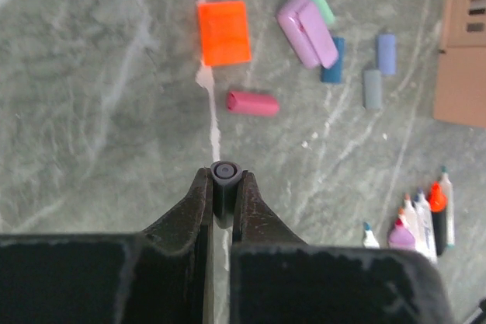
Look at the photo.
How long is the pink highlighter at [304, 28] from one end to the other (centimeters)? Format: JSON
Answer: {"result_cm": 4.7}
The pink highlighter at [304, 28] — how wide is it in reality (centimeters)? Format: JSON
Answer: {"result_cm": 2.2}
